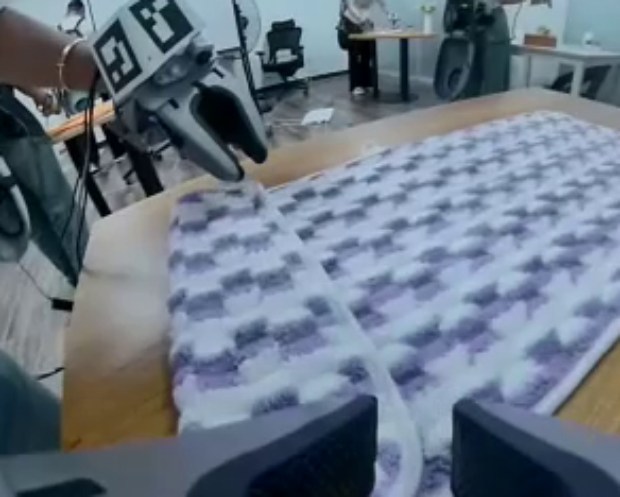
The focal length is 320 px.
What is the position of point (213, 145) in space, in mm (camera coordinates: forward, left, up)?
(314, 96, 98)

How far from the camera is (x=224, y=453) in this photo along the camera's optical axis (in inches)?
2.92

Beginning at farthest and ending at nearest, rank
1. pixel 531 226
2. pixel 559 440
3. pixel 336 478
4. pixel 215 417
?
pixel 531 226 → pixel 215 417 → pixel 336 478 → pixel 559 440

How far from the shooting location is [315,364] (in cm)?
15.6

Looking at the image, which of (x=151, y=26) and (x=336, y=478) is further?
(x=151, y=26)

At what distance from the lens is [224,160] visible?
318 millimetres

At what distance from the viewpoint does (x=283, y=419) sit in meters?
0.088

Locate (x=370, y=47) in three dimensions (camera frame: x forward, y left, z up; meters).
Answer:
(3.574, -0.619, 2.507)

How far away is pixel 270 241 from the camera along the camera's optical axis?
0.247 meters

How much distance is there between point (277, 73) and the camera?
4.548 m

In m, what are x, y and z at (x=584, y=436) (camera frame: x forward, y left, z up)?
(0.052, -0.063, -0.049)

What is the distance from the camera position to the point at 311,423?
8.6 centimetres

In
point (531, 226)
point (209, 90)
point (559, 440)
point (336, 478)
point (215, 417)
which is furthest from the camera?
point (209, 90)

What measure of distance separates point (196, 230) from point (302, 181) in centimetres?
11.5

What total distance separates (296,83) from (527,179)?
5077mm

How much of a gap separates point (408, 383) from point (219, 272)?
0.147 m

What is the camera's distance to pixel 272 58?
440.9 cm

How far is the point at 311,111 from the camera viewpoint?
3.608m

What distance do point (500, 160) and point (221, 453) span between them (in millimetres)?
350

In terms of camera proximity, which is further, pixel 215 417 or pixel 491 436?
pixel 215 417

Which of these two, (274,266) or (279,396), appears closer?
(279,396)

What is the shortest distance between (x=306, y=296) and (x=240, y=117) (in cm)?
24.0

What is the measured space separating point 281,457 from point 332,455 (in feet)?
0.063
